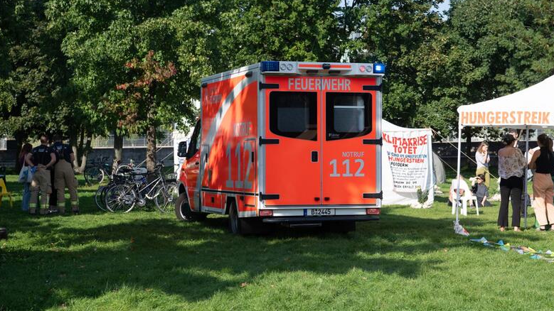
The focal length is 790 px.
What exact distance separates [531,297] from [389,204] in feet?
46.5

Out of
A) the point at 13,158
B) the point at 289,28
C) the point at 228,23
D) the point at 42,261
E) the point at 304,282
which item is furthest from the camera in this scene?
the point at 13,158

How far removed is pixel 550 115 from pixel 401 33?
99.7 ft

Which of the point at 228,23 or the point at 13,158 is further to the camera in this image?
the point at 13,158

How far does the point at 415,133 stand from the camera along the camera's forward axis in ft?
73.1

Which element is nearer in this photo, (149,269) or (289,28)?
(149,269)

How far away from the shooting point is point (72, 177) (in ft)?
63.2

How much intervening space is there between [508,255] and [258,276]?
159 inches

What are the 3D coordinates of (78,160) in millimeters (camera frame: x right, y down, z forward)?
(-13090, 303, 52497)

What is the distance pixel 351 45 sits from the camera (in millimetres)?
42761

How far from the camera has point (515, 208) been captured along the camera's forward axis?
15205 millimetres

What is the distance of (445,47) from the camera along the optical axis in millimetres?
46849

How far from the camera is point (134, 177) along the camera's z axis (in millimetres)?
20517

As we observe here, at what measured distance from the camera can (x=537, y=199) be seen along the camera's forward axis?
1513 centimetres

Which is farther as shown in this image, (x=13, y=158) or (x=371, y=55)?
(x=13, y=158)

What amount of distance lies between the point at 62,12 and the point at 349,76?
1934cm

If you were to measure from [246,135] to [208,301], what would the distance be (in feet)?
18.8

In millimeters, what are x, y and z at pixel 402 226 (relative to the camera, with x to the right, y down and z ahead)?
(2551, 1442, 16045)

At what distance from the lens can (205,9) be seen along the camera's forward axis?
28454 millimetres

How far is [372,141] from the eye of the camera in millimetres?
13623

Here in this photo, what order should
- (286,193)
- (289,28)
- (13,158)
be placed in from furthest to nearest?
(13,158) > (289,28) > (286,193)

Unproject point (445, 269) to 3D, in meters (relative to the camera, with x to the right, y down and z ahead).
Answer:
(2.22, 1.50, 10.36)

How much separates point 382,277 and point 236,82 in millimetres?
5714
